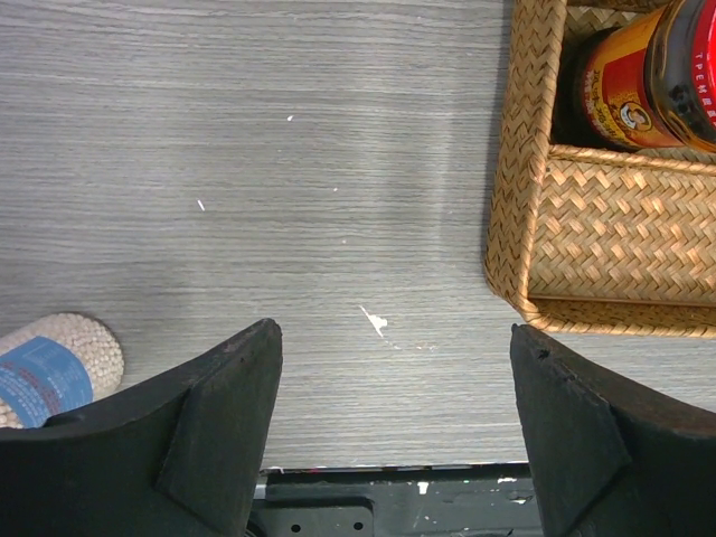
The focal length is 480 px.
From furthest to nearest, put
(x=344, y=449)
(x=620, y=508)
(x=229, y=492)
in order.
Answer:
(x=344, y=449) > (x=229, y=492) > (x=620, y=508)

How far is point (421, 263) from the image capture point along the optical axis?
0.942 feet

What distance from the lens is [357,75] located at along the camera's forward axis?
26.5 centimetres

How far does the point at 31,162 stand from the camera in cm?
27.5

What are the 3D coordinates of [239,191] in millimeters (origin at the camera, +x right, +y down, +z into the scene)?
(-65, -43, 278)

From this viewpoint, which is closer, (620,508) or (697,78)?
(620,508)

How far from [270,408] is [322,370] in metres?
0.165

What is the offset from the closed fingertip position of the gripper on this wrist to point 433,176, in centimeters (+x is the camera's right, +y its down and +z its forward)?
(3.2, -7.2, 12.7)

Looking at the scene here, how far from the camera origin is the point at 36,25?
10.26 inches

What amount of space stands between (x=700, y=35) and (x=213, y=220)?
0.239 meters

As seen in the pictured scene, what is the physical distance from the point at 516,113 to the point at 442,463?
0.223m

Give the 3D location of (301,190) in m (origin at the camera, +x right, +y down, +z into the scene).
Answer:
(-0.031, -0.044, 0.278)

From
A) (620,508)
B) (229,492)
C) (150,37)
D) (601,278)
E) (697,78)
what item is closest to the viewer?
(620,508)

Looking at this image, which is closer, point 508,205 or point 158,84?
point 508,205

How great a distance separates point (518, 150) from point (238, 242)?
162 millimetres

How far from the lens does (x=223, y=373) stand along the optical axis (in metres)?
0.103

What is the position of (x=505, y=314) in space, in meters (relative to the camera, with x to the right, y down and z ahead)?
(0.092, 0.029, 0.294)

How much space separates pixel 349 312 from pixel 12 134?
0.204 meters

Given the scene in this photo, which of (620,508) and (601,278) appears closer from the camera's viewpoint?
(620,508)

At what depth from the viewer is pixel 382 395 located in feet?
1.001

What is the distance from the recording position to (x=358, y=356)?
0.299m

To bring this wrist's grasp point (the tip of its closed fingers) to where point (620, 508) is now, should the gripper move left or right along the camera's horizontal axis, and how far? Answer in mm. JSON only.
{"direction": "right", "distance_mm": 29}

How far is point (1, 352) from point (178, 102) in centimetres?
14.8

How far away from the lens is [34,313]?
294mm

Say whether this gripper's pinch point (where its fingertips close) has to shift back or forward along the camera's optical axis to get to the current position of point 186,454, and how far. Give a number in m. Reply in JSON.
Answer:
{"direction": "back", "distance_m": 0.063}

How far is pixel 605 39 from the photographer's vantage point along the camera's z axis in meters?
0.214

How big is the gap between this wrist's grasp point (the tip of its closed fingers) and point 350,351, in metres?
0.154
